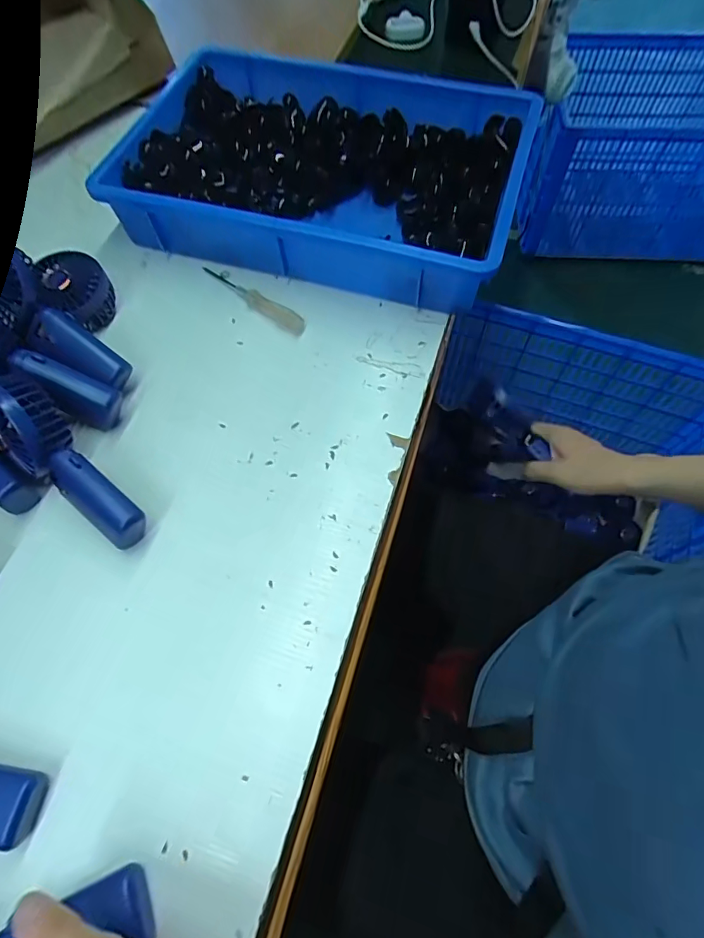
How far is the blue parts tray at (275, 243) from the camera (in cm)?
53.7
